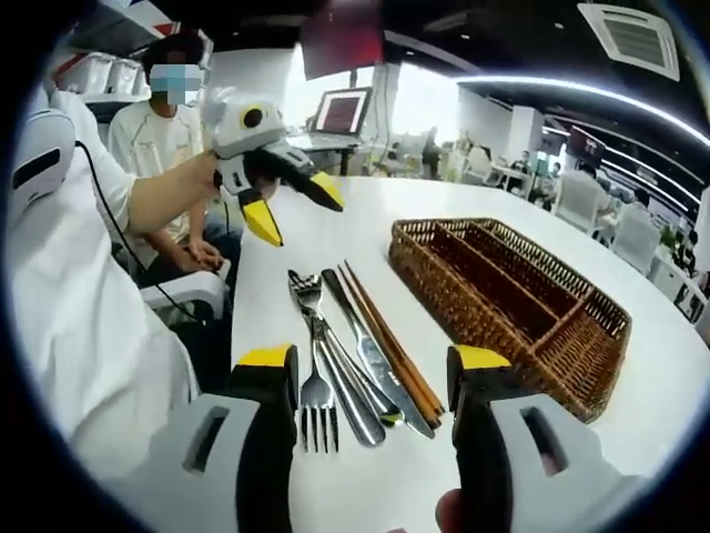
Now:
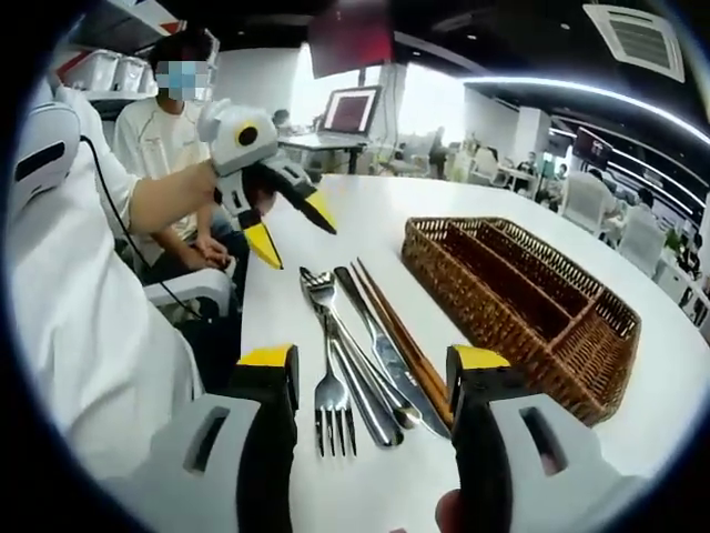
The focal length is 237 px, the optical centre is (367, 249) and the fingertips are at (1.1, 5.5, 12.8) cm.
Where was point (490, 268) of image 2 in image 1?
[477, 269]
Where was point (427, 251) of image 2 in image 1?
[413, 253]
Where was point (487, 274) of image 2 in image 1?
[473, 275]
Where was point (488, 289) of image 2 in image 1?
[474, 290]
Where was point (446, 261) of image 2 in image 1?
[430, 263]
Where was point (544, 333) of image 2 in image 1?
[530, 334]
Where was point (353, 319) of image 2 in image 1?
[339, 321]
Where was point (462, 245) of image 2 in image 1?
[448, 247]
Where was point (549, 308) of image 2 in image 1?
[535, 308]
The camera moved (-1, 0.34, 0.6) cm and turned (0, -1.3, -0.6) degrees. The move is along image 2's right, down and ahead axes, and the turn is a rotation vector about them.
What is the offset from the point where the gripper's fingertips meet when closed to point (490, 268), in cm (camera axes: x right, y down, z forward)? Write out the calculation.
Match in image 1: (477, 269)
Lens distortion: small
Without the rotation = (477, 269) rotated by (0, 1.3, 0.6) degrees = (483, 270)
Parallax in x = 483 - 490 = -7 px, too small to triangulate
Depth ≈ 27.7 cm
Right of the camera ≈ 16.1 cm
Down from the camera ≈ 2.4 cm
From the fingertips = (right, down, depth) - fingertips = (16.1, 2.4, 27.7) - (1.1, 5.5, 12.8) = (15.0, -3.1, 14.9) cm
Would closing now pinch that exact spot? no
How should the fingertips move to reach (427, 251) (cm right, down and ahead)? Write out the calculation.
Match in image 1: (413, 253)
Lens distortion: small
Without the rotation = (413, 253) rotated by (0, 1.3, 0.6) degrees = (419, 254)
Parallax in x = 419 - 427 = -8 px, too small to triangulate
Depth ≈ 27.8 cm
Right of the camera ≈ 7.3 cm
Down from the camera ≈ 0.2 cm
From the fingertips = (right, down, depth) - fingertips = (7.3, 0.2, 27.8) - (1.1, 5.5, 12.8) = (6.2, -5.3, 15.0) cm
Would closing now pinch that exact spot? no
